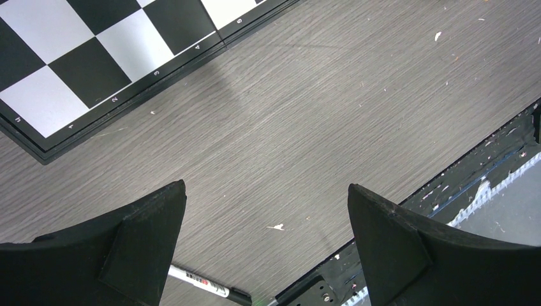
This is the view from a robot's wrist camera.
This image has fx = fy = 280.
> Would you say point (x=274, y=64) lies more than 500 millimeters from where the camera is?
no
> If you stretched a string from point (x=329, y=50) straight to point (x=127, y=57), how long would it be? I need it in millimeters. Number only.
175
> Estimate the real-world distance between point (x=274, y=64) and point (x=38, y=152). I need it in millimeters. Number only.
193
> Is point (x=38, y=152) in front of point (x=266, y=78), as seen from the camera?
yes
> Point (x=18, y=213) and point (x=266, y=78): distance? I need it in millimeters. Number only.
235
> Point (x=329, y=50) is how far from the camera? I need it in millimeters. Number only.
263
> Is point (x=146, y=92) less than 91 millimeters from the camera?
no
> Along the viewing direction, how far away is point (x=18, y=213)? I need it in millimeters. Number only.
221
